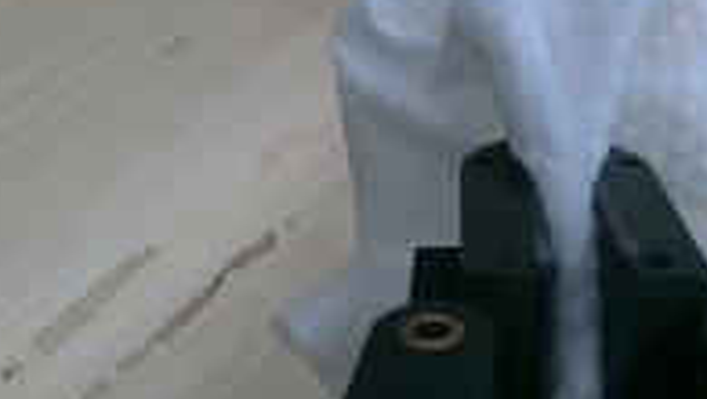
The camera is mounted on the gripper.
> Need depth of the sheet @ (690, 136) from the camera. Reply in plain English.
The sheet @ (690, 136) lies at roughly 0.110 metres from the camera.
> Need depth of the spot at (16, 291) from the camera. Reply in plain English.
The spot at (16, 291) lies at roughly 0.266 metres from the camera.
> Need depth of the spot at (476, 255) from the camera. Reply in plain English.
The spot at (476, 255) lies at roughly 0.082 metres from the camera.
